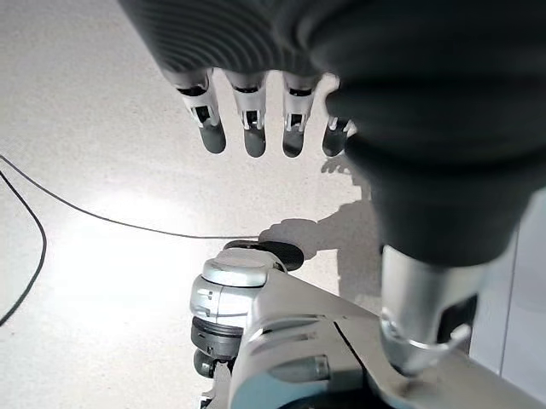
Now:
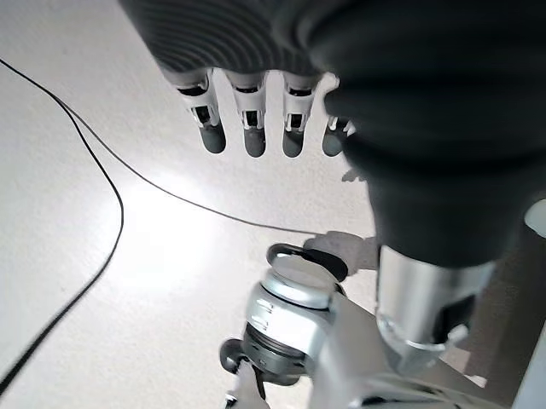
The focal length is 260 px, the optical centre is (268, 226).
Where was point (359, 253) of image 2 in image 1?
[312, 236]
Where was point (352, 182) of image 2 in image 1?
[292, 171]
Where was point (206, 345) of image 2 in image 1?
[179, 358]
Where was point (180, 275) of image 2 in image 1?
[137, 294]
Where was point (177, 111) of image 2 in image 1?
[101, 126]
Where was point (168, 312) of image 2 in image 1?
[131, 334]
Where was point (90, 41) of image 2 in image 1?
out of view
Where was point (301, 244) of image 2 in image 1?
[256, 238]
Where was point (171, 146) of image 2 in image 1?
[102, 164]
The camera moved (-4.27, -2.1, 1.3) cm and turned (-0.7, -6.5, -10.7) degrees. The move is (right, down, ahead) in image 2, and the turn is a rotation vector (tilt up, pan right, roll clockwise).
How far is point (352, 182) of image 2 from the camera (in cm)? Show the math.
Same point in image 1: (292, 171)
Lens distortion: small
With the camera's turn undone = (292, 171) rotated by (0.7, 6.5, 10.7) degrees = (333, 175)
Shift in x = 333 - 352 = -19 px
Pixels from centre = 333 - 268 = 65 px
Depth = (focal length * move right - pixels from centre * move ahead) / shift = (260 * (-4.27) - 65 * 1.3) / (-19) = (-1110.2 - 84.5) / (-19) = -1194.7 / (-19) = 62.9 cm
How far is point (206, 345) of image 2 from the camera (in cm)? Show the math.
Same point in image 1: (179, 358)
Lens distortion: small
With the camera's turn undone = (179, 358) rotated by (0.7, 6.5, 10.7) degrees = (190, 334)
Shift in x = 190 - 206 = -16 px
Pixels from centre = 190 - 268 = -78 px
Depth = (focal length * move right - pixels from centre * move ahead) / shift = (260 * (-4.27) - (-78) * 1.3) / (-16) = (-1110.2 - (-101.4)) / (-16) = -1008.8 / (-16) = 63.0 cm
